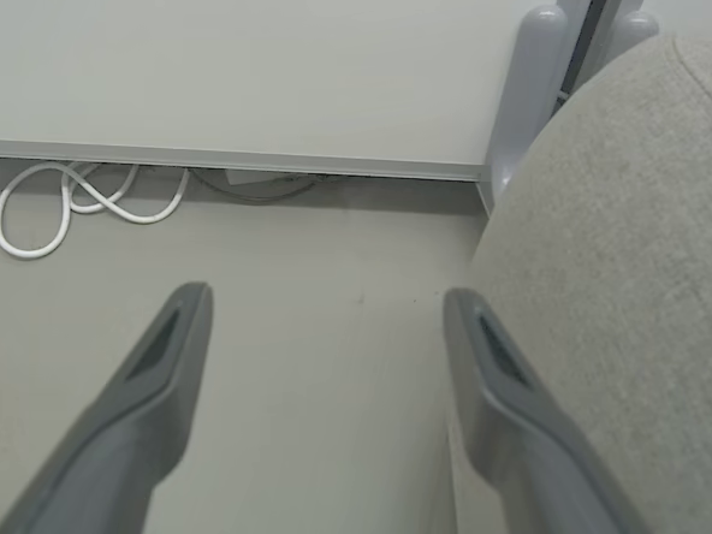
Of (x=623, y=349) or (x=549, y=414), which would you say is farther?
(x=623, y=349)

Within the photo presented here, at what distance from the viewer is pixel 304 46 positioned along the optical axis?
52.3 cm

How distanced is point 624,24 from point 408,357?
0.346 meters

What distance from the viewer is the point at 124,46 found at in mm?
519

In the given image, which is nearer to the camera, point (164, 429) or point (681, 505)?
point (164, 429)

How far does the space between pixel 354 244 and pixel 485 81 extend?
0.208 metres

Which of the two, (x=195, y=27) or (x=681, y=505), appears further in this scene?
(x=195, y=27)

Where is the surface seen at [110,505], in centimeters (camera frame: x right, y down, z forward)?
(-2.9, 2.8, 6.7)

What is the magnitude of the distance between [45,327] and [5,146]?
208 mm

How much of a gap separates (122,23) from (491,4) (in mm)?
320

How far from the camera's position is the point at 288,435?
45.8 centimetres

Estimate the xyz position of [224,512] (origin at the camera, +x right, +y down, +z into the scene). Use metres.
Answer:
(-0.093, 0.174, 0.410)

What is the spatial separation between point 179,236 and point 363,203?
0.689 feet

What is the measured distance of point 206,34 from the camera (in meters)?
0.513

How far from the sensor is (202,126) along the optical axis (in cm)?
57.7

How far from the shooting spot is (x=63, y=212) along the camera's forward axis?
622 mm

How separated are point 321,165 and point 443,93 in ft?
0.463

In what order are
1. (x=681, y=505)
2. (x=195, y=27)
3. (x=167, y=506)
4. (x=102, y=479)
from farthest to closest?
1. (x=195, y=27)
2. (x=167, y=506)
3. (x=681, y=505)
4. (x=102, y=479)

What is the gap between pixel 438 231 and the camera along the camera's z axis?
2.148 feet

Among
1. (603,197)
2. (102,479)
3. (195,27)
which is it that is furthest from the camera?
(195,27)

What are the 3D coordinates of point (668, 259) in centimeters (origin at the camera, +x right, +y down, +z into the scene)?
(8.7, -0.2, 16.6)

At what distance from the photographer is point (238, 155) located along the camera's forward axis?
60.0 centimetres

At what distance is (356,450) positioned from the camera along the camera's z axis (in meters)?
0.454
